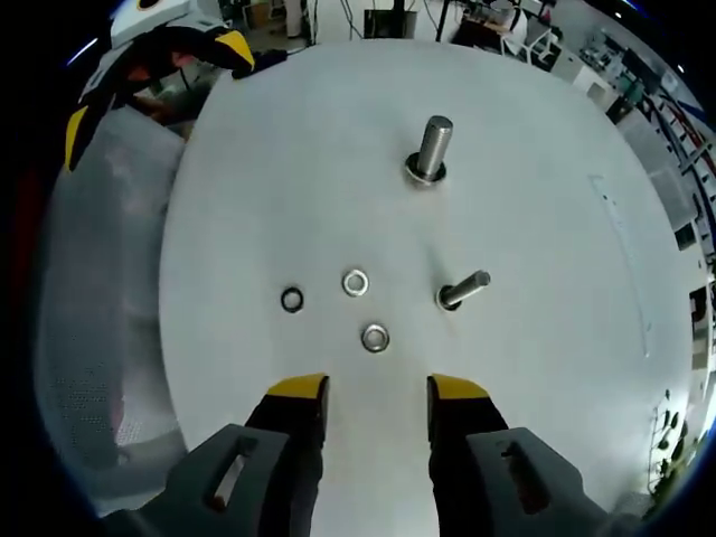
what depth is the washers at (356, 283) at Approximately 167 millimeters
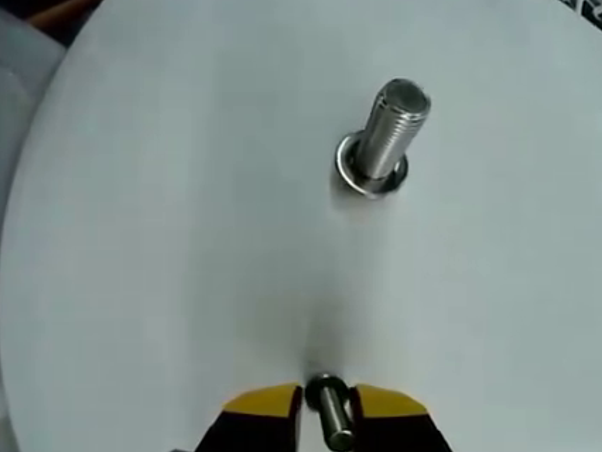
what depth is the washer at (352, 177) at Approximately 139 millimeters
